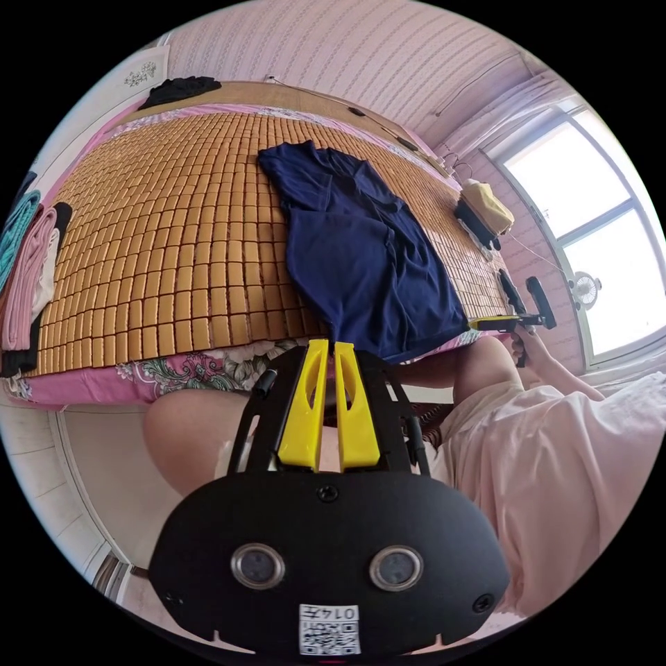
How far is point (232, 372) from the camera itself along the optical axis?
0.680 feet

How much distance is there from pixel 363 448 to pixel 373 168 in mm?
637

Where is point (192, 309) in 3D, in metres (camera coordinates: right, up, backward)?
(-0.163, 0.036, -0.186)

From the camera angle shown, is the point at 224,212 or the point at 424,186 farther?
the point at 424,186

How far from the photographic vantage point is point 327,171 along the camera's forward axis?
345 mm

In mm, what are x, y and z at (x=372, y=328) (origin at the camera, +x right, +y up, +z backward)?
(55, 19, -288)

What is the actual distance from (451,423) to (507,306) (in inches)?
24.33

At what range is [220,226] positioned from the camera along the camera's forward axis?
0.220 metres

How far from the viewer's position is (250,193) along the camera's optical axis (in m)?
0.252

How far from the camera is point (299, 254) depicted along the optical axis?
260 millimetres

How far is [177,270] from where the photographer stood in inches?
7.32

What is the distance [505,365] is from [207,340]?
604 millimetres

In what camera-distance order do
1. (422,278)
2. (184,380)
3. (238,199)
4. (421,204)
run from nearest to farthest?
(184,380) → (238,199) → (422,278) → (421,204)

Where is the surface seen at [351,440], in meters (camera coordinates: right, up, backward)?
(0.006, -0.036, -0.066)

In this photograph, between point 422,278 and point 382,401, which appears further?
point 422,278

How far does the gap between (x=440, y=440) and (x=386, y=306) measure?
0.838ft

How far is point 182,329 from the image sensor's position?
0.178m

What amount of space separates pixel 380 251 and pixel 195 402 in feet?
1.189

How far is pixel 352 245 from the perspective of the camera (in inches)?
11.99

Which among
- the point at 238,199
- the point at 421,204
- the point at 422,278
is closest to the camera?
the point at 238,199

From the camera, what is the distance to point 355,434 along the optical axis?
68 mm

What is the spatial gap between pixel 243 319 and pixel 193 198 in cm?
23.2

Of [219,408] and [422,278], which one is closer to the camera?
[219,408]
